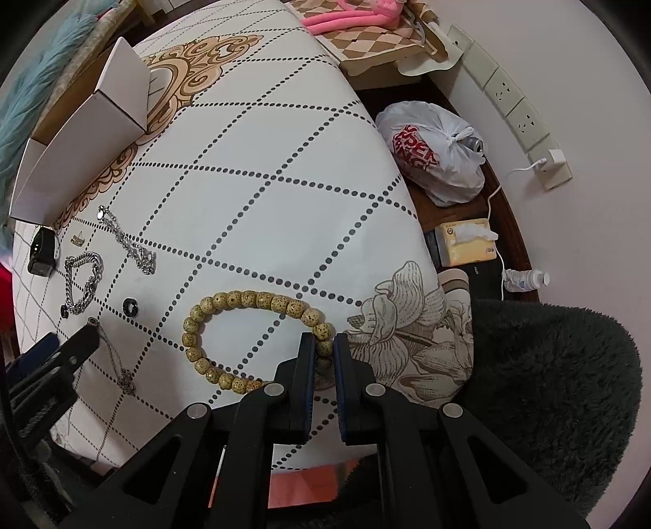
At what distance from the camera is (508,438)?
7.4 centimetres

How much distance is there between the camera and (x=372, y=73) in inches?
17.34

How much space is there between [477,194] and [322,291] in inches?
23.14

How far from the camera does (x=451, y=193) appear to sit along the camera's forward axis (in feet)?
1.64

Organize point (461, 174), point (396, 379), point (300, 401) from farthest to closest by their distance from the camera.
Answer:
point (461, 174), point (396, 379), point (300, 401)

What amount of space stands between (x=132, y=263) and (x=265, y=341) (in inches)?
4.49

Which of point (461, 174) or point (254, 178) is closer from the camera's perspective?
point (254, 178)

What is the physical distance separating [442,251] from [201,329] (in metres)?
0.50

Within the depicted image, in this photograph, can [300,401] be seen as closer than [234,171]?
Yes

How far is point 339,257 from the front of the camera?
0.434 ft

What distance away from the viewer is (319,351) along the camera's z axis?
0.12 m

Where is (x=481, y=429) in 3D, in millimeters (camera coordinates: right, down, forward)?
(45, 44, 51)

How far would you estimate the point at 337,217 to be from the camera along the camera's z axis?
5.27 inches

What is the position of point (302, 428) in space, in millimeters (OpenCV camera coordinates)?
(-6, 44, 64)

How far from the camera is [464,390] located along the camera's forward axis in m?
0.12

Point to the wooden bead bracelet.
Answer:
(228, 303)

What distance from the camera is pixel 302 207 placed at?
13.6 cm

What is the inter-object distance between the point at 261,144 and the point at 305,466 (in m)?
0.21
